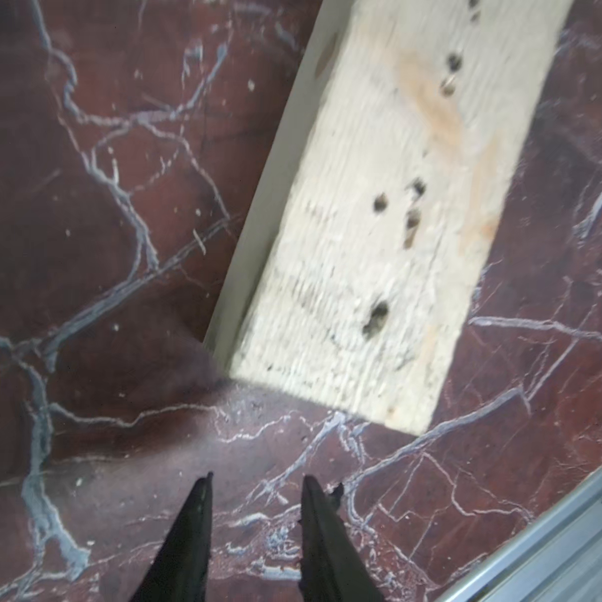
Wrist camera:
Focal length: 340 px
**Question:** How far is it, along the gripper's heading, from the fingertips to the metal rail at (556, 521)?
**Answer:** 7.2 cm

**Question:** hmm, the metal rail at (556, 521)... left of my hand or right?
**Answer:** right

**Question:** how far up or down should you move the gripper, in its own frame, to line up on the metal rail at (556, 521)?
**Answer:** down: 13.2 cm

